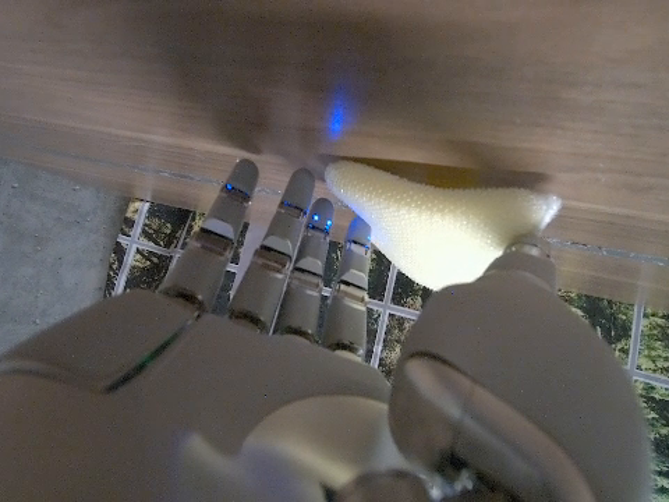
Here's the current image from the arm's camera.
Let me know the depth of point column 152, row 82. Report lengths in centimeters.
13
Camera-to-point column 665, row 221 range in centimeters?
13
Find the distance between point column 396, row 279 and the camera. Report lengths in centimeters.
48
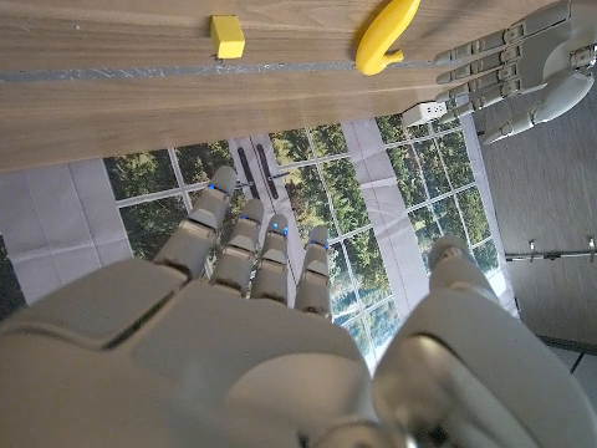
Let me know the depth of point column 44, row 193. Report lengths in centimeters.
48
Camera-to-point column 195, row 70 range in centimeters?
35
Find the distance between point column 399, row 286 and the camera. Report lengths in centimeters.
79
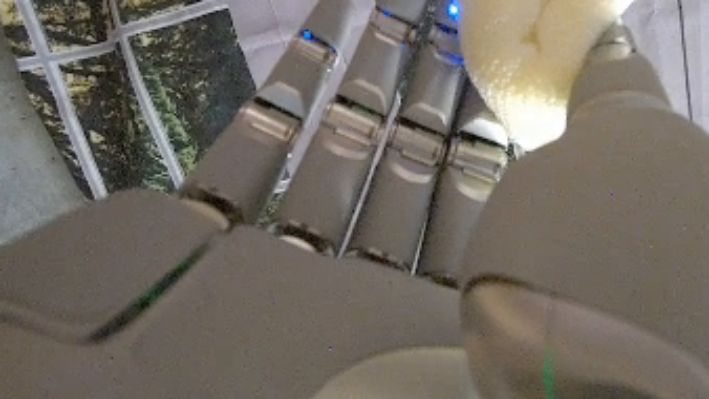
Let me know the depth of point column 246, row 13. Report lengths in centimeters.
50
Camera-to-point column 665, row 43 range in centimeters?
39
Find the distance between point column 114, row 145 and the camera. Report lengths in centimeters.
62
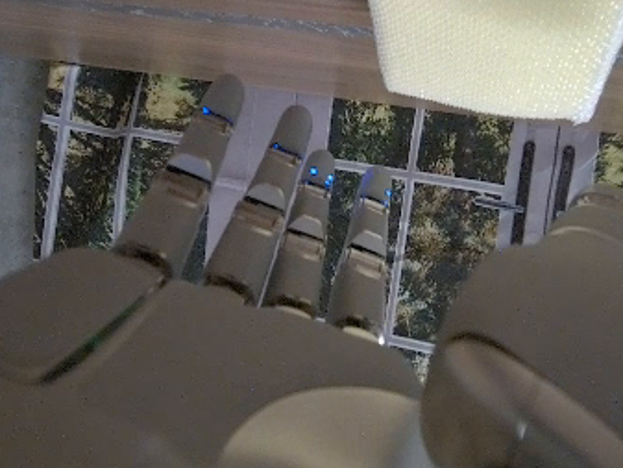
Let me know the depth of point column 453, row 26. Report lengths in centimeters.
16
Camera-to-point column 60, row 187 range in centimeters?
64
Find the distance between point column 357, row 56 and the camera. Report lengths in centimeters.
32
